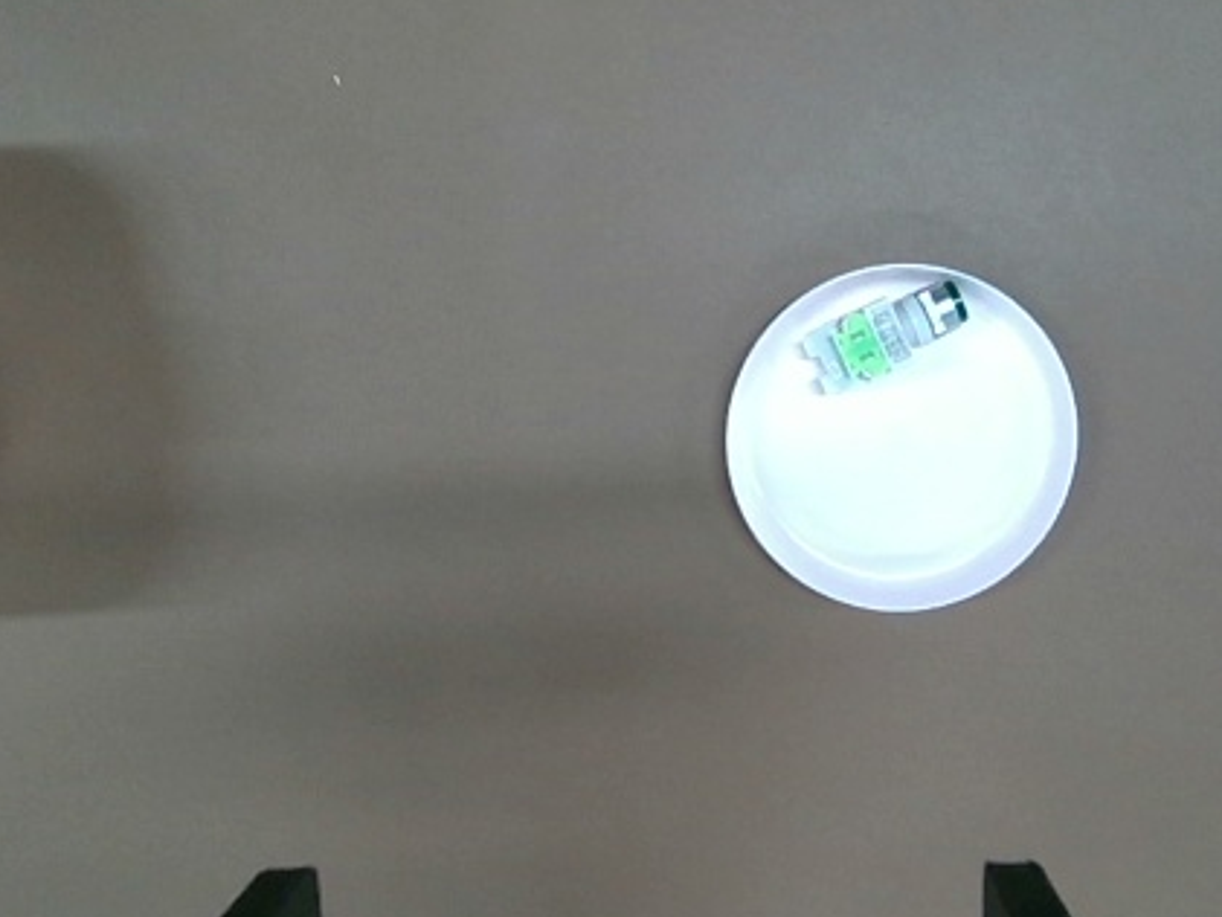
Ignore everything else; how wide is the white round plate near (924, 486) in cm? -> approx. 18.3 centimetres
